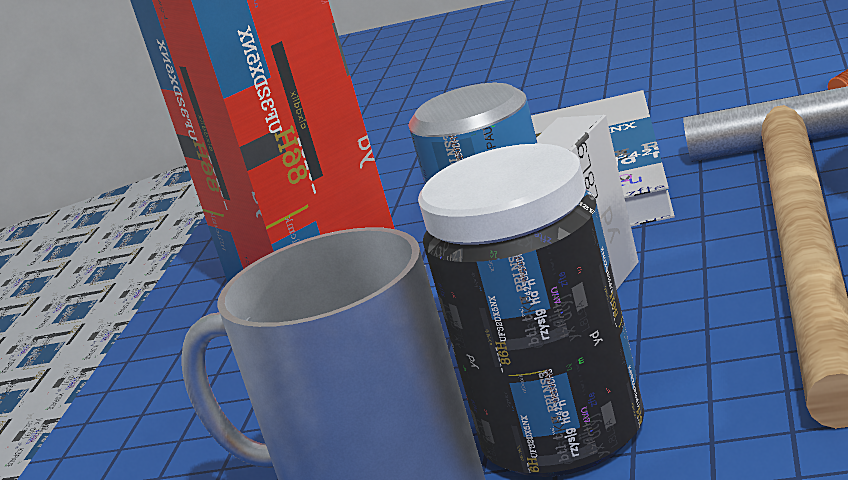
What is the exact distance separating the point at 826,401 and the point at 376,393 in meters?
0.18

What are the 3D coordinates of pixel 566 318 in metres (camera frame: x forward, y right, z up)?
(0.562, 0.055, -0.030)

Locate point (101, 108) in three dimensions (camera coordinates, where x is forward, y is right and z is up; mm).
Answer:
(3656, -813, 331)

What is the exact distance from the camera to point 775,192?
74.3cm

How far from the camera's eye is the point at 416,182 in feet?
3.12

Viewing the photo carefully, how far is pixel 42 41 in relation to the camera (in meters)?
3.56

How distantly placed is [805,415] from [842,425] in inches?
0.77

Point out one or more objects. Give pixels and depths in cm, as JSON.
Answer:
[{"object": "mug", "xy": [339, 364], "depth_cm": 53.7}]

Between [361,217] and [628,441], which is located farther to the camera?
[361,217]

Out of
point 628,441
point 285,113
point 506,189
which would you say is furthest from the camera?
point 285,113

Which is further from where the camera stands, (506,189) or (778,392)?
(778,392)

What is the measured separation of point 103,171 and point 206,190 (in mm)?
2965

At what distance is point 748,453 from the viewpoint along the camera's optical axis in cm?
57.4

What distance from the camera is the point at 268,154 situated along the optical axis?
0.78 meters

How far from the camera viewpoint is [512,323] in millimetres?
560

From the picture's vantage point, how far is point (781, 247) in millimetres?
693

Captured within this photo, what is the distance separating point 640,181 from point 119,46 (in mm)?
2985

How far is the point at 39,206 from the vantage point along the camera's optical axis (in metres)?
3.68
